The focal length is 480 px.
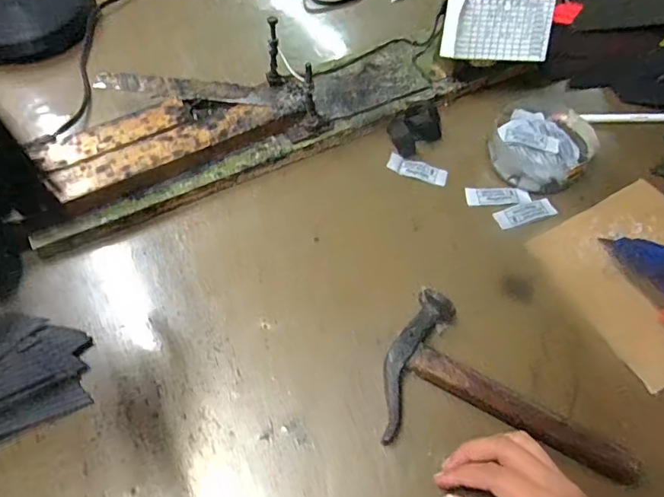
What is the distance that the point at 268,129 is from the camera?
1.588 ft

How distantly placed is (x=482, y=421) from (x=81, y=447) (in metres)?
0.30

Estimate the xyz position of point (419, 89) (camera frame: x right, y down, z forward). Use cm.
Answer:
(9.9, -18.1, 53.9)

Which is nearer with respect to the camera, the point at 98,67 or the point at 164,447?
the point at 164,447

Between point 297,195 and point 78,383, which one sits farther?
point 297,195

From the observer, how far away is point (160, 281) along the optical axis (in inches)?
16.56

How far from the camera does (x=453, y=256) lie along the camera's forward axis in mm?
451

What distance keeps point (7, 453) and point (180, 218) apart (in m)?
0.23

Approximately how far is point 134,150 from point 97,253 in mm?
101

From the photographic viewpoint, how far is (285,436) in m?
0.36

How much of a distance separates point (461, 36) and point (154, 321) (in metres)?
0.40

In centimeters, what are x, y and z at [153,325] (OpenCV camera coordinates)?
(-14.9, 6.4, 39.9)

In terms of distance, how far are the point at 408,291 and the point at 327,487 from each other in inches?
6.76

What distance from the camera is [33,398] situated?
1.198ft

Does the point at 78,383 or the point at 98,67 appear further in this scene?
the point at 98,67

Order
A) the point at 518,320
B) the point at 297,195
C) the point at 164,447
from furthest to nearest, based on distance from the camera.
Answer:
1. the point at 297,195
2. the point at 518,320
3. the point at 164,447

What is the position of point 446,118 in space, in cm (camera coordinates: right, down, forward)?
(12.8, -14.6, 53.5)

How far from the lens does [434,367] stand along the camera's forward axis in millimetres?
373

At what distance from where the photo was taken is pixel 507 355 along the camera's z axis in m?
0.40

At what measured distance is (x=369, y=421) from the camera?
0.37 metres

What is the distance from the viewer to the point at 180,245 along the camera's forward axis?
0.44m

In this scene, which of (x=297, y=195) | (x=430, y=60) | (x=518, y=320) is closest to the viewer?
(x=518, y=320)

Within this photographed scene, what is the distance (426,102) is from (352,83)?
0.288 ft
